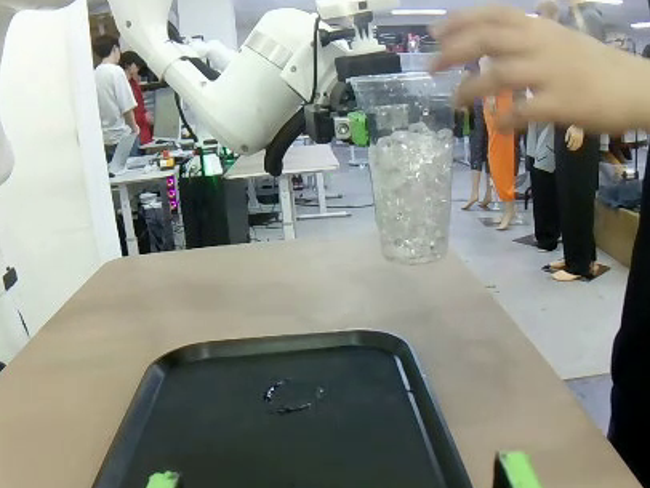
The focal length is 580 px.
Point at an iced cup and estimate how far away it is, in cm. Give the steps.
Position in the image: (407, 106)
Edge pixels: (405, 74), (405, 263)
Size in the image = 263 - 74 = 189 px
Real size ≈ 14.6 cm
Distance = focal length · real size / size in the image = 580 · 14.6 / 189 = 44.8 cm
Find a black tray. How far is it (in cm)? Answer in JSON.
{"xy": [311, 444], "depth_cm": 42.4}
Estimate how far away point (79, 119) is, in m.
1.835
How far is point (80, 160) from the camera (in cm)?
187.9
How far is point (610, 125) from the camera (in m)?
0.311
